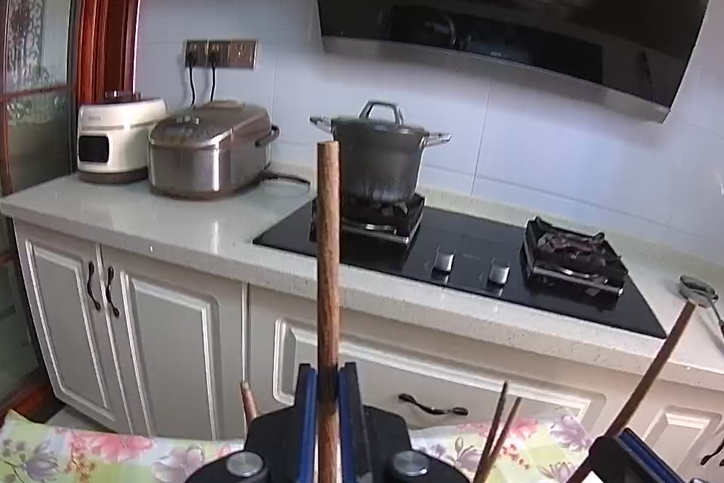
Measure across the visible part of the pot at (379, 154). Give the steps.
Physical size ≈ 25.1 cm
Opposite edges: (311, 118), (418, 176)
Size in pixels = √((418 - 311)² + (176 - 118)²) = 122 px
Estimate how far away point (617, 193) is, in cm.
101.1
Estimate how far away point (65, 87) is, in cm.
123.5
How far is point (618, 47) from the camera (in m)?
0.742
